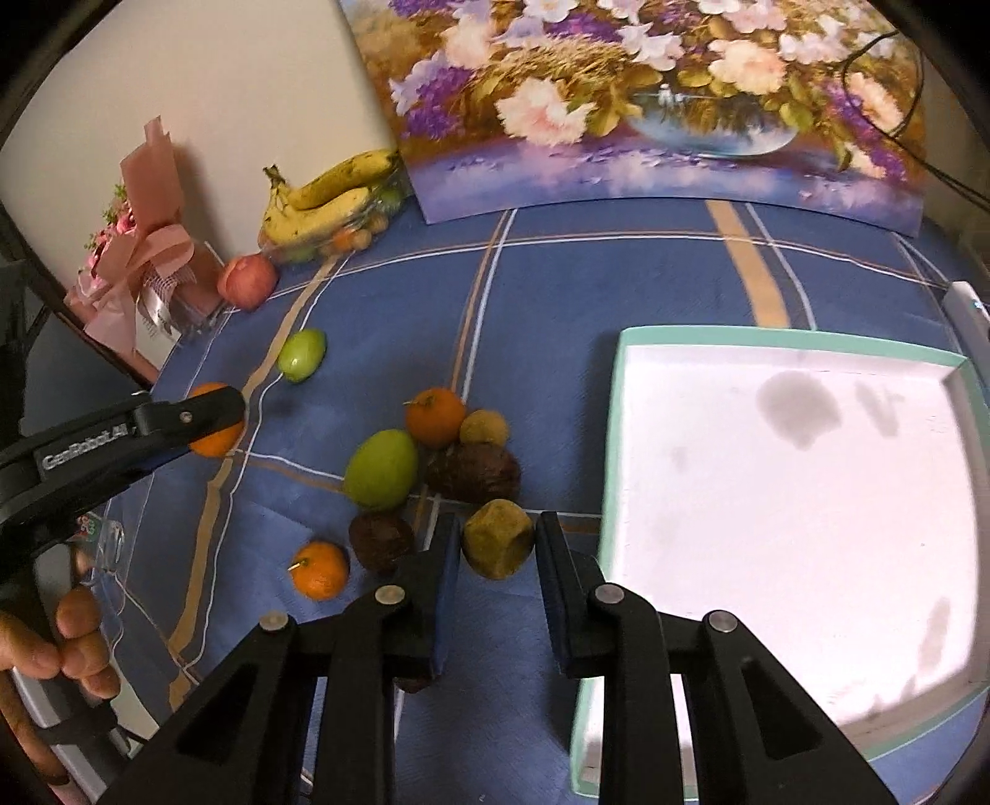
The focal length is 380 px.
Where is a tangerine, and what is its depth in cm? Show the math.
Pixel: (434, 415)
Endpoints: (412, 435), (460, 400)
Apparent span = √((460 - 412)² + (435 - 400)²) = 59 px
Real span ≈ 3.5 cm
Distance from the camera = focal length · real span / apparent span = 380 · 3.5 / 59 = 22.5 cm
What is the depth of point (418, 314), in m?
0.293
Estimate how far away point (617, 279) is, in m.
0.248
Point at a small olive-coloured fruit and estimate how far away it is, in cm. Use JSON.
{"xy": [496, 543], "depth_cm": 11.4}
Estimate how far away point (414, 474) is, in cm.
21.3
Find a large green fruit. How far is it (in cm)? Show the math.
Pixel: (379, 476)
Endpoints: (361, 506), (407, 432)
Apparent span = √((407 - 361)² + (506 - 432)²) = 87 px
Real span ≈ 4.9 cm
Distance from the camera = focal length · real span / apparent span = 380 · 4.9 / 87 = 21.4 cm
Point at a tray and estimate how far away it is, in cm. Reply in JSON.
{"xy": [799, 482], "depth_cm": 15.0}
